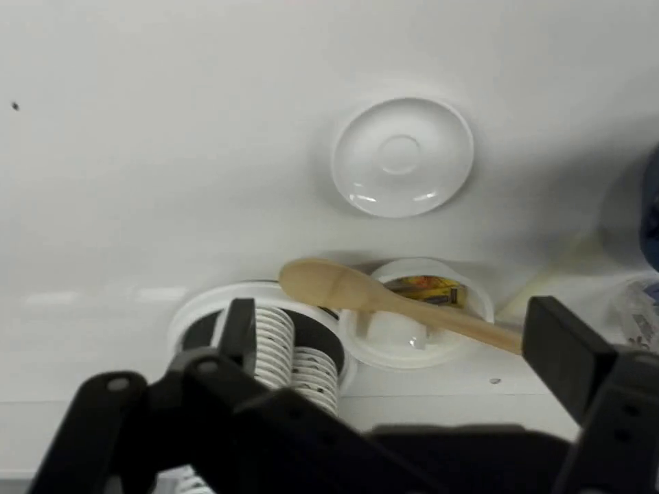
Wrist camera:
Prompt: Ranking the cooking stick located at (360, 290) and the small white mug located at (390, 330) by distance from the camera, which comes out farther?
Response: The small white mug.

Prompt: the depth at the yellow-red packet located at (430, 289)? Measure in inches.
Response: Approx. 19.8in.

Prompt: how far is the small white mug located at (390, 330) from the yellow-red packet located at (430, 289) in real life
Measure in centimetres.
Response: Approx. 7.1cm.

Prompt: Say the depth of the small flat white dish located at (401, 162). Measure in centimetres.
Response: Approx. 44.8cm.

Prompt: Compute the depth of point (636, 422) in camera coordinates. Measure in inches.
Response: Approx. 3.6in.

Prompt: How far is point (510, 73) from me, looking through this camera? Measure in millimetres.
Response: Approx. 405mm.

